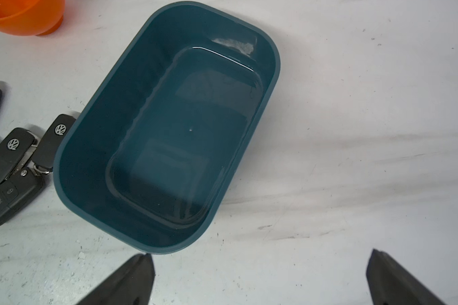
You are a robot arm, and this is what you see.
What's the approach-axis offset to the black flip car key seen at (18,190) from the fingertips, in millimeters? Tell me briefly.
Estimated 140 millimetres.
which way to nudge the arm for the black flip car key seen at (18,190), left or right
Tell me briefly.
left
